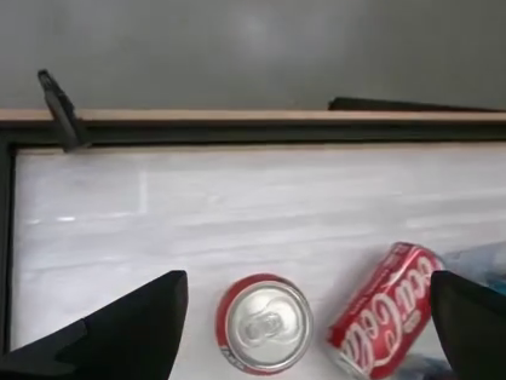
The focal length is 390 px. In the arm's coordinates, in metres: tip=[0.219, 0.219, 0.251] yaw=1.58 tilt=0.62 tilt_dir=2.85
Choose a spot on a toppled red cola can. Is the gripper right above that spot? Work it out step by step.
Toppled red cola can: at (385, 313)
Going straight down, the gripper lands at: (238, 302)
Offset right in the picture ≈ 0.128 m
Offset up in the picture ≈ -0.005 m
Picture right, in the arm's axes = (cos(yaw), sin(yaw)) = (cos(1.58), sin(1.58)) = (-0.009, 1.000)
Picture up, in the arm's axes = (-sin(yaw), cos(yaw)) = (-1.000, -0.009)
Move = offset right · picture right + offset up · picture up = 0.128 · (-0.009, 1.000) + (-0.005) · (-1.000, -0.009) = (0.004, 0.128) m
Goal = tip + move = (0.219, 0.219) + (0.004, 0.128) = (0.223, 0.347) m
Distance to move = √(0.004² + 0.128²) = 0.128 m
Lined up (within 0.02 m)? 0.128 ≥ 0.02, so no
